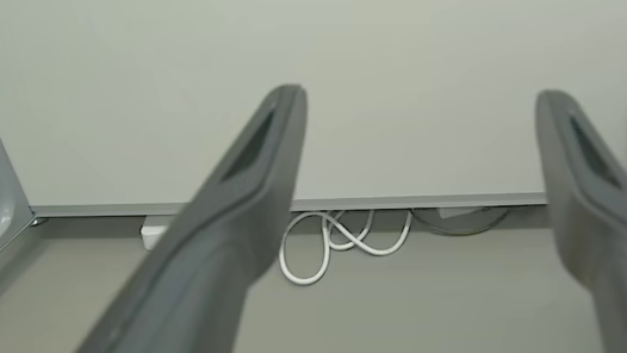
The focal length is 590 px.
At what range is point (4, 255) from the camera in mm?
1074

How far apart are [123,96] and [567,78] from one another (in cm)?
61.5

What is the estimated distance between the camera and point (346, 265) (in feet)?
2.925

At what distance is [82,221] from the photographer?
1118 millimetres

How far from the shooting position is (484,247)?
33.83 inches

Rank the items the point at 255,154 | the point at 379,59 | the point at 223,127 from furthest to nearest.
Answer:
the point at 223,127
the point at 379,59
the point at 255,154

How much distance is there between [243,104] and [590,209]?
77.7 centimetres

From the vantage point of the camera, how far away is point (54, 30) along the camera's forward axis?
0.841m

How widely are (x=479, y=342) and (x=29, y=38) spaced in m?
0.723

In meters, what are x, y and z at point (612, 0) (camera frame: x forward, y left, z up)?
(0.631, -0.356, 0.208)

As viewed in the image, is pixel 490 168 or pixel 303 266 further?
pixel 303 266

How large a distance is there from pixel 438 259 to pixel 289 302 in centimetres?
21.5

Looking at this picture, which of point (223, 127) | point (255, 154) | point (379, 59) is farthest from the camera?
point (223, 127)

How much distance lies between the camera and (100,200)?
1000 mm

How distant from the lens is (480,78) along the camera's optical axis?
0.729 m

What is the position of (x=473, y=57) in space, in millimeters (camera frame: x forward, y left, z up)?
(716, -202, 150)

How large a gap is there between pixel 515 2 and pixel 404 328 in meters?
0.435

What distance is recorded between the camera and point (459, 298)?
0.792 metres

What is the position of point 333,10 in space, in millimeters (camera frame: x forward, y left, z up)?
(726, -22, 210)

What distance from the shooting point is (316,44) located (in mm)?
759

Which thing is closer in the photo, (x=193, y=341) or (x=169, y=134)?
(x=193, y=341)

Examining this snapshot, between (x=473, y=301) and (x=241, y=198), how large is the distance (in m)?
0.750
